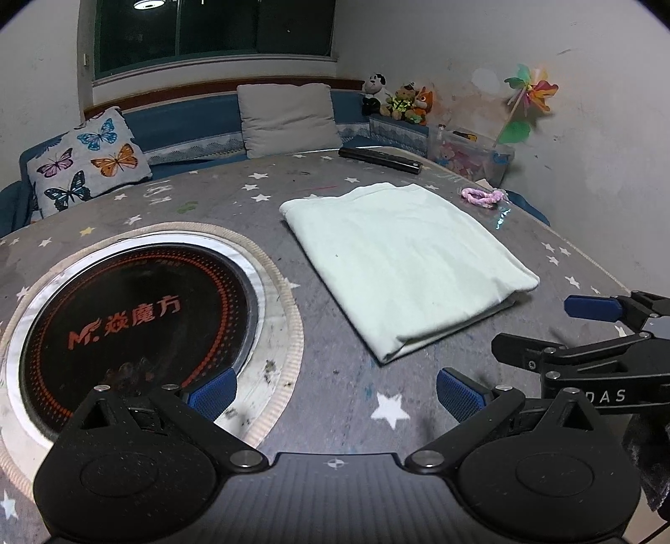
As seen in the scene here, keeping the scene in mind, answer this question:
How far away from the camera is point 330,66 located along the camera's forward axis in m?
2.183

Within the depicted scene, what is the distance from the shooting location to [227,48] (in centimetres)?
177.1

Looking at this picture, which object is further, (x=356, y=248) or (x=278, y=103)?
(x=278, y=103)

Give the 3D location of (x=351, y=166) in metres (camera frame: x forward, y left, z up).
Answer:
(0.520, -0.022, 0.225)

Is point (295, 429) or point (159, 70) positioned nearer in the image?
point (295, 429)

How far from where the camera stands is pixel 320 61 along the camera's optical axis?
83.48 inches

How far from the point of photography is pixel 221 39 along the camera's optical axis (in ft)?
5.563

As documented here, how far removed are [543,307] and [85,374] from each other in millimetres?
408

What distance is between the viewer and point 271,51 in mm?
1958

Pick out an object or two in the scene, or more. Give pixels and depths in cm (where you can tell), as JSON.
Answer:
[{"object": "round black induction plate", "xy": [134, 309], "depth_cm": 22.4}, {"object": "black remote", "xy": [379, 160], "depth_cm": 53.9}, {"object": "grey star-patterned table", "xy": [209, 196], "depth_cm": 38.7}, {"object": "pale green garment", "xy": [402, 255], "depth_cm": 27.0}, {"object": "pink braided ring", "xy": [481, 196]}]

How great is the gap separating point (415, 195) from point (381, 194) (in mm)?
46

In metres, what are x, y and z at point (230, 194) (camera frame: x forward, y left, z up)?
(0.394, 0.148, 0.135)

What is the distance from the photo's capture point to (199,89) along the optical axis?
61.76 inches

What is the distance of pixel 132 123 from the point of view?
120.2 cm

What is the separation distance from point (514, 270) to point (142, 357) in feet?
1.063

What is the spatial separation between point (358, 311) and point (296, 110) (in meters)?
1.724

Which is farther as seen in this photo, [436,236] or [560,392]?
[436,236]

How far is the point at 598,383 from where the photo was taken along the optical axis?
0.093 meters
